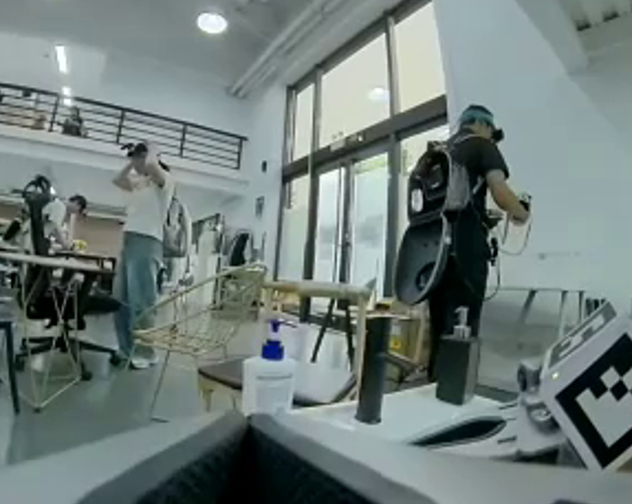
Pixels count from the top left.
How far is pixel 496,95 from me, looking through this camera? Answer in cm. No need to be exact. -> Depth: 263 cm.
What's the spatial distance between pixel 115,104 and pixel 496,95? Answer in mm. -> The distance is about 5858 mm.
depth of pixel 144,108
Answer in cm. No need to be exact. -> Close to 529 cm.
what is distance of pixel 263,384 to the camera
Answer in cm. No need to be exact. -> The depth is 41 cm.
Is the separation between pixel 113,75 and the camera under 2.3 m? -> no
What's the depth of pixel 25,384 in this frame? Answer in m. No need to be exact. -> About 1.18 m from the camera.
